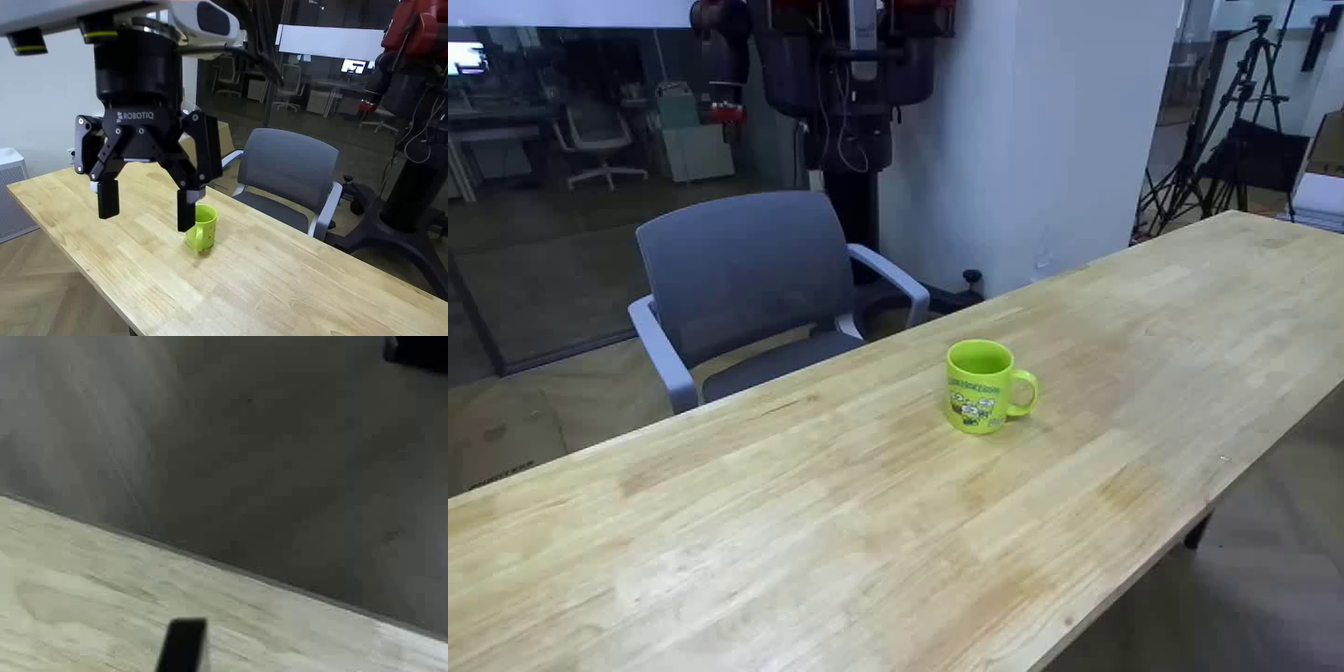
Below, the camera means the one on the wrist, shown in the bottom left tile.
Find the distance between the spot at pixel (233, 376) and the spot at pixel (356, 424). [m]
0.21 metres.
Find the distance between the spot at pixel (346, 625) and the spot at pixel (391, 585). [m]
0.71 metres.
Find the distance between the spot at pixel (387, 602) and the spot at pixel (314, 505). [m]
0.18 metres.
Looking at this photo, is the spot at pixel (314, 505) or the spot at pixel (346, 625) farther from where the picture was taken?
The spot at pixel (314, 505).
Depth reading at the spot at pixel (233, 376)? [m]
1.29 metres.
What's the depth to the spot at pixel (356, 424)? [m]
1.23 metres.
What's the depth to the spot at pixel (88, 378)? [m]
1.36 metres.
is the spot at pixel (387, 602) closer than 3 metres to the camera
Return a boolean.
True
